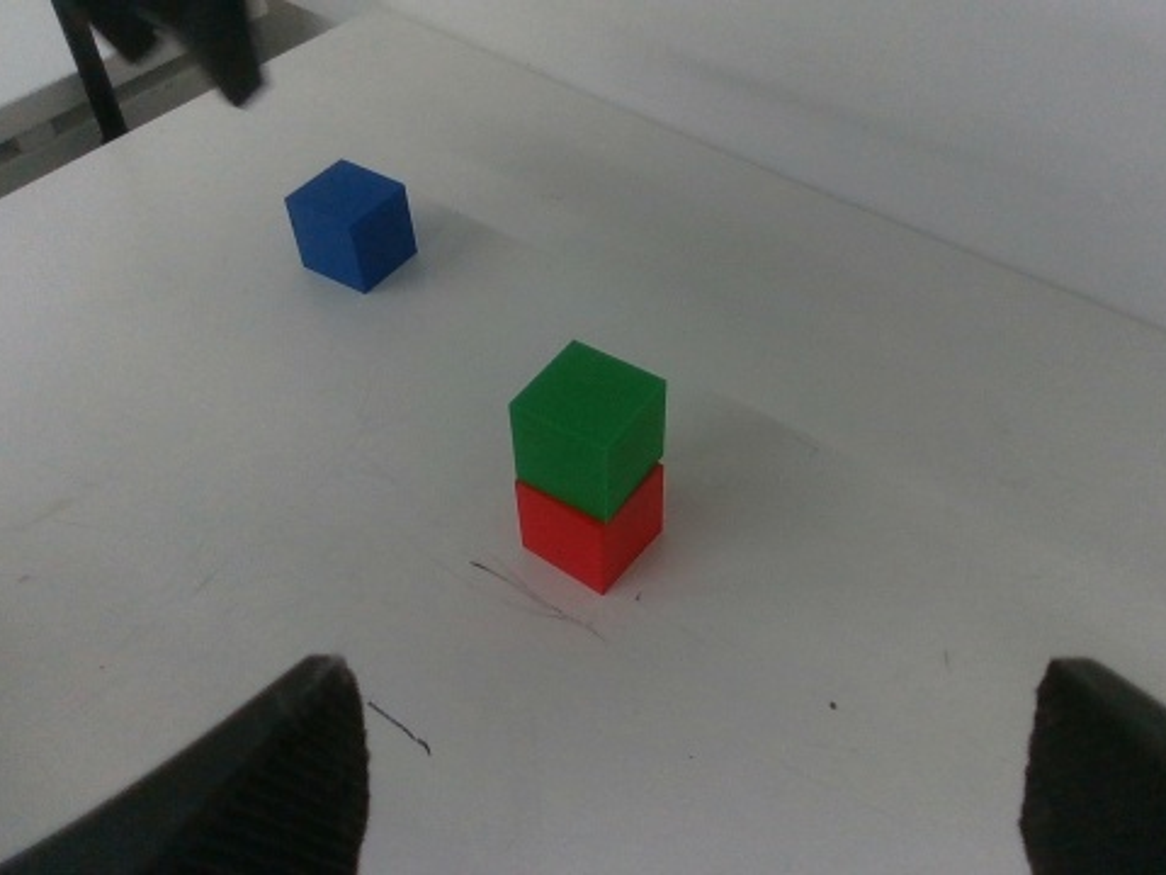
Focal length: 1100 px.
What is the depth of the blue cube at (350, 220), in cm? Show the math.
Physical span ≈ 7.0 cm
Endpoints: (318, 174), (387, 273)
Apparent span = √((387 - 318)² + (273 - 174)²) = 121 px
Depth = focal length × physical span / apparent span = 1100 × 7.0 / 121 = 63.6 cm
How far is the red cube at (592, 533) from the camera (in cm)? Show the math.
Physical span ≈ 6.8 cm
Endpoints: (523, 542), (661, 526)
Apparent span = √((661 - 523)² + (542 - 526)²) = 139 px
Depth = focal length × physical span / apparent span = 1100 × 6.8 / 139 = 53.8 cm
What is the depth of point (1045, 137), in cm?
63.9
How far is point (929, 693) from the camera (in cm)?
49.4
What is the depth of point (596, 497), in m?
0.482
